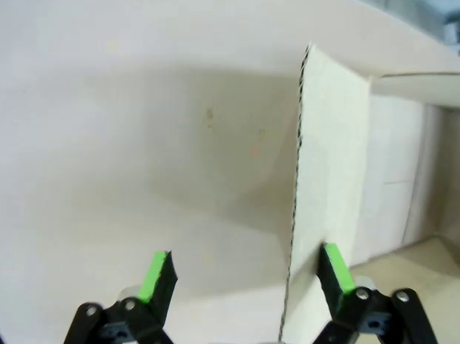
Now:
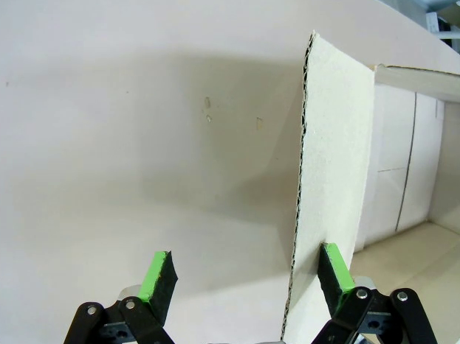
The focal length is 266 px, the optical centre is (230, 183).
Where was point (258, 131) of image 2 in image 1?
[259, 142]
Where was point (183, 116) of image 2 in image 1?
[187, 127]
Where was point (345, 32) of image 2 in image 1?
[348, 46]
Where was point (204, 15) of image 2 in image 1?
[207, 33]
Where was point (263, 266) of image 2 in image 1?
[264, 273]
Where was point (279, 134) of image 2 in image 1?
[280, 145]
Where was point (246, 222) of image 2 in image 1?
[247, 230]
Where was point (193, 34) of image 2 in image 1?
[197, 50]
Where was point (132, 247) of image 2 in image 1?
[138, 248]
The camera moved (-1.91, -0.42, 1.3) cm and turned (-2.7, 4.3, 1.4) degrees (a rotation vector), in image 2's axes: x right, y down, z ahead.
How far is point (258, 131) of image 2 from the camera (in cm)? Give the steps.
Same point in image 1: (259, 142)
Lens distortion: small
Corrected for the turn = (259, 142) rotated by (2.7, -4.3, -1.4) degrees = (238, 129)
Parallax in x = 238 - 258 = -20 px
Pixels from centre = 238 - 230 = 8 px
Depth = (focal length * move right - pixels from centre * move ahead) / parallax = (266 * (-1.91) - 8 * 1.3) / (-20) = (-508.06 - 10.4) / (-20) = -518.46 / (-20) = 25.9 cm
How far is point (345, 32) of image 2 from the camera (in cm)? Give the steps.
Same point in image 1: (348, 46)
Lens distortion: too large to triangulate
Depth: about 26.8 cm
